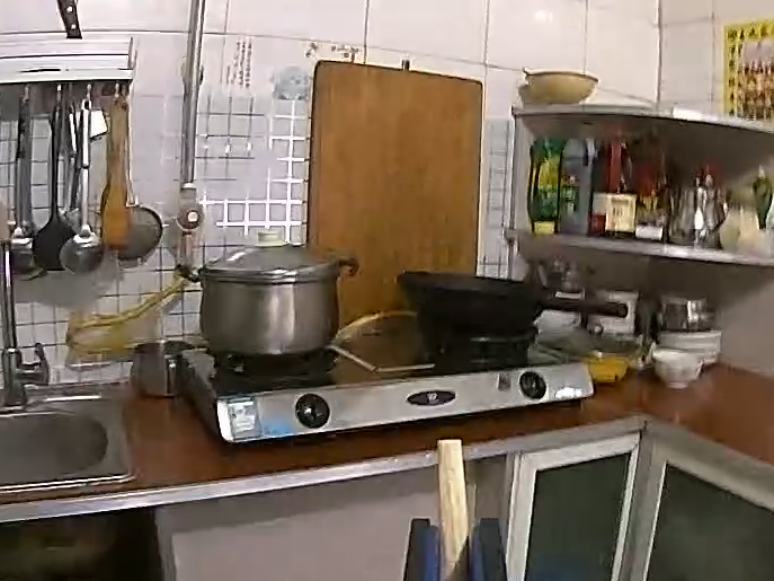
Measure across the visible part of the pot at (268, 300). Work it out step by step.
Actual size ≈ 19.2 cm
Edge pixels: (266, 244), (275, 356)
Size in the image = √((275 - 266)² + (356 - 244)²) = 112 px
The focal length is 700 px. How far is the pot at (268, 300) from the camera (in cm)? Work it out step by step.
Distance from the camera = focal length × actual size / size in the image = 700 × 19.2 / 112 = 120.0 cm
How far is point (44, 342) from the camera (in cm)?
121.1
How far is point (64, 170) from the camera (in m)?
1.147
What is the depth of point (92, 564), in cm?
95.7
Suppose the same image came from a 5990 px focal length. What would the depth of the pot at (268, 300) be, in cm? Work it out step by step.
Distance from the camera = focal length × actual size / size in the image = 5990 × 19.2 / 112 = 1026.9 cm
